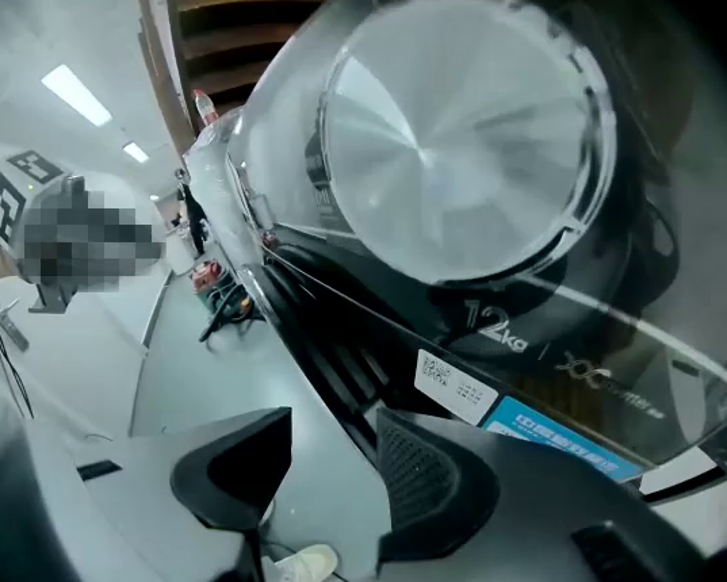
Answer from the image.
in the picture how much farther away the spot at pixel (164, 343) is than the spot at pixel (299, 443)
I need it in centimeters. A rough figure will do. Answer: 67
in the picture how much farther away the spot at pixel (213, 278) is than the spot at pixel (251, 378)
I need it in centimeters. A rough figure will do. Answer: 26
Distance of the spot at pixel (194, 352) relative to the spot at pixel (186, 349) (centimeters)? A rough figure will do. Answer: 14
How far is the spot at pixel (194, 352) from me, looking through this camera (centimeters)? A rough figure will do. Answer: 115
How long would a straight line from the spot at pixel (251, 378) to the spot at pixel (213, 278) be (centimeters)? A rough figure will do. Answer: 75
What depth would a depth sensor at the camera report for the spot at pixel (186, 349) (centimeters)? A rough figure will do. Answer: 119
